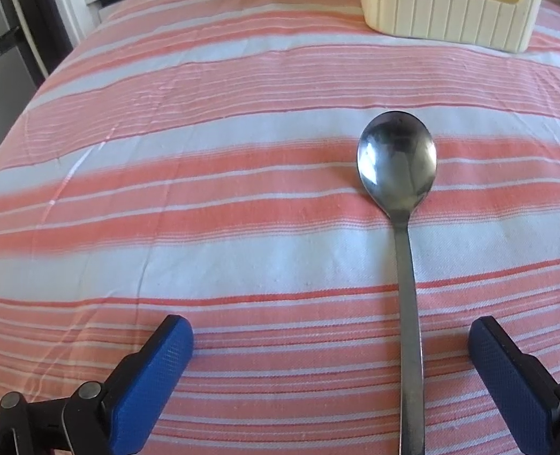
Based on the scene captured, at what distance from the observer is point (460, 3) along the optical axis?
0.188m

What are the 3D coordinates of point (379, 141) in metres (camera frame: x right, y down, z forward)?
(0.041, -0.036, 0.130)

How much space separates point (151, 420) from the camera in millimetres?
77

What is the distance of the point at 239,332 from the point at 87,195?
11.9cm

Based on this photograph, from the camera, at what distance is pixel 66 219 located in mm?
154

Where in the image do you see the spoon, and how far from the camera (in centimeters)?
(398,214), 12.7 centimeters

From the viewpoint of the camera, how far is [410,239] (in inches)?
4.84

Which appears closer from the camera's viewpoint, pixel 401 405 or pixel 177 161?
pixel 401 405

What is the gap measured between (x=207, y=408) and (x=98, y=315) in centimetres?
6.2

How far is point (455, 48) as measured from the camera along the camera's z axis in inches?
8.15

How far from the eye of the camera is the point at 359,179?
0.143 metres

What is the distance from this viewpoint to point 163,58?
0.243m

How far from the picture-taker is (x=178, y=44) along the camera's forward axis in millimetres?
255

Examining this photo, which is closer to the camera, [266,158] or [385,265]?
[385,265]

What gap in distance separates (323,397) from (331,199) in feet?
0.262

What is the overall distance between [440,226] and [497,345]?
0.196 ft

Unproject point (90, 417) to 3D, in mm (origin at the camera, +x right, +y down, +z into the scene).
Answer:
(-46, 43, 58)

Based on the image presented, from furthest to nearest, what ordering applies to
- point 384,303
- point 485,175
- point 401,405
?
point 485,175
point 384,303
point 401,405
